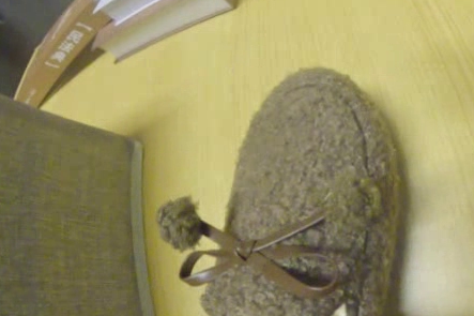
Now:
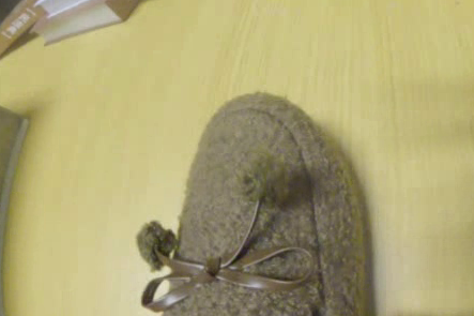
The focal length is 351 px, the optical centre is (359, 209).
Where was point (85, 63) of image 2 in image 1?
[197, 56]
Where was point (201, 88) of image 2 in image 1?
[420, 49]
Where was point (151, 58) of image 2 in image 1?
[314, 30]
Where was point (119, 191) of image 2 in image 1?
hidden
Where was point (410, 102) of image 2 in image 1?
out of view
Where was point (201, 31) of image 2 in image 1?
out of view
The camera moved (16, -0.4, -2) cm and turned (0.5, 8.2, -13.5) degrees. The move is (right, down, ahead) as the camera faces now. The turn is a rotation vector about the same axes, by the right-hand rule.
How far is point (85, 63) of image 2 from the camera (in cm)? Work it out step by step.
Same point in image 1: (197, 56)
Lens distortion: too large to triangulate
Depth by eye ~ 26.1 cm
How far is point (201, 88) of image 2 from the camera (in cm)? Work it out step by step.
Same point in image 1: (420, 49)
Lens distortion: too large to triangulate
Depth by eye ~ 23.8 cm
